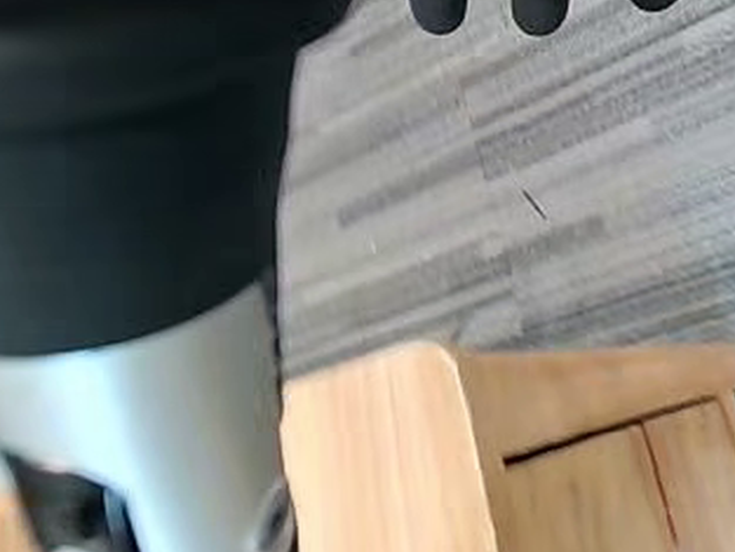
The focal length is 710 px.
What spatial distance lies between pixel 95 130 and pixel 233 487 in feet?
0.104

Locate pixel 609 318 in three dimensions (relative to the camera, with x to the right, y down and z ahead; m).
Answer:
(0.225, 0.040, 0.641)

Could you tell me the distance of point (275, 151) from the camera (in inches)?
2.58

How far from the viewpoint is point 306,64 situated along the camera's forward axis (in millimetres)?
863

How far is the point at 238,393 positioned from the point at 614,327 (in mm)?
623

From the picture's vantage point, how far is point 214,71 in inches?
2.13

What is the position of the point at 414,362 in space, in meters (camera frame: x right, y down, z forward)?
(0.018, 0.032, 0.269)

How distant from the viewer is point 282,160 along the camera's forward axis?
6.8cm

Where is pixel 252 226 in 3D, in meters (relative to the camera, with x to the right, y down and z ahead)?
(-0.010, -0.004, 0.064)

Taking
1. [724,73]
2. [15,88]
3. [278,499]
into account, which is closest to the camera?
[15,88]

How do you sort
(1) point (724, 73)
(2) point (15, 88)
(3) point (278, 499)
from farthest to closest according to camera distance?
(1) point (724, 73) → (3) point (278, 499) → (2) point (15, 88)

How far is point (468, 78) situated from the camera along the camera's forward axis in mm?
727

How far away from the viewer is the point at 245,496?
67 millimetres

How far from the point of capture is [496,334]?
0.712 meters

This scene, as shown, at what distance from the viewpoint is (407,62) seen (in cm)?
77.6

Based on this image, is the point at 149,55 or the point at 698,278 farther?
the point at 698,278

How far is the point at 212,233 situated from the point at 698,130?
0.621m

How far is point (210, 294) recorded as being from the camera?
6.1 cm

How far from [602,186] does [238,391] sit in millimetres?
628

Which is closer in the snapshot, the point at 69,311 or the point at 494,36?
the point at 69,311

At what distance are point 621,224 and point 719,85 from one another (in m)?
0.153

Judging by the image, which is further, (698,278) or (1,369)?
(698,278)

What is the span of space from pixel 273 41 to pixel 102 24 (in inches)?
0.52
